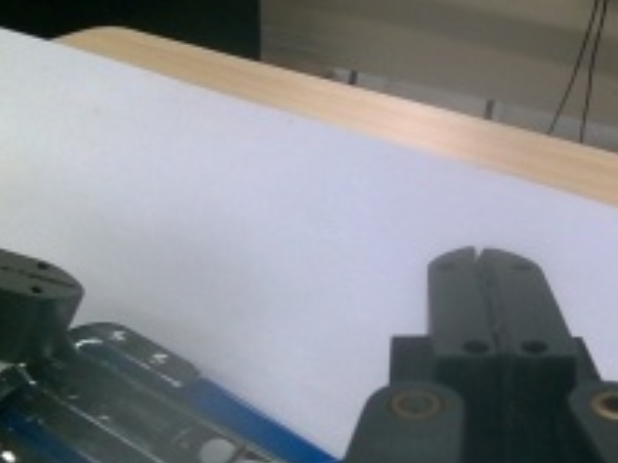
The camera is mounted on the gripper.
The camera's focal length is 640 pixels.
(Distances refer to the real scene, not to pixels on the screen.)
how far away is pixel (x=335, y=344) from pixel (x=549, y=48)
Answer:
The straight-line distance between pixel (x=549, y=48) and pixel (x=335, y=344) is 124.6 centimeters.
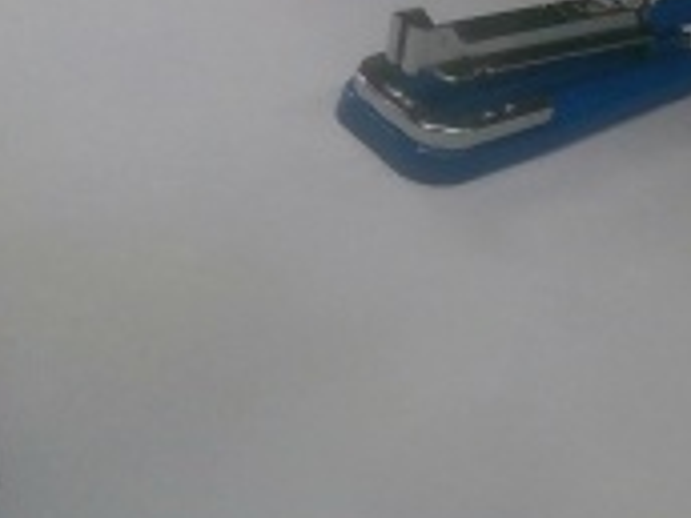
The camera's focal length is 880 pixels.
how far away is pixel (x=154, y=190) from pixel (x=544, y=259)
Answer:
The straight-line distance between pixel (x=544, y=259) and pixel (x=154, y=190) is 11.3 centimeters.
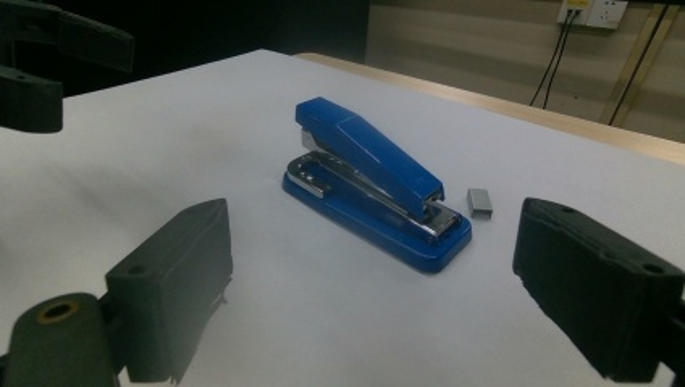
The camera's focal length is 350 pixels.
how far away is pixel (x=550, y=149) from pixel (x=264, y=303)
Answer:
The straight-line distance between pixel (x=264, y=303) and pixel (x=550, y=149) is 27.0 centimeters.
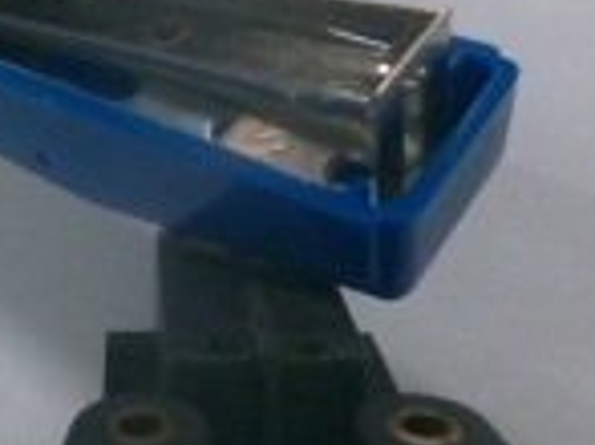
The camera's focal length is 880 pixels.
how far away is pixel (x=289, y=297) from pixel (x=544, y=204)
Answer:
The straight-line distance between pixel (x=544, y=204) and pixel (x=289, y=297) is 7.3 centimeters.
